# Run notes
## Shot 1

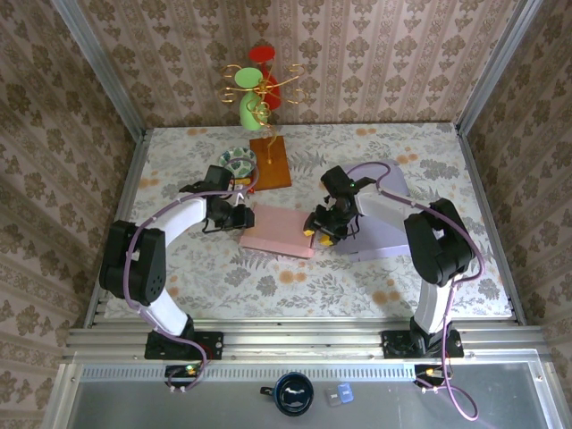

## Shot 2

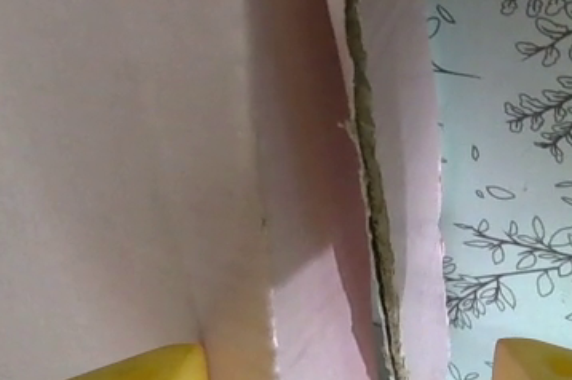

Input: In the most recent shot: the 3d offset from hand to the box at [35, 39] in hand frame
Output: Left by 1.8 inches / up by 1.8 inches / forward by 0.7 inches
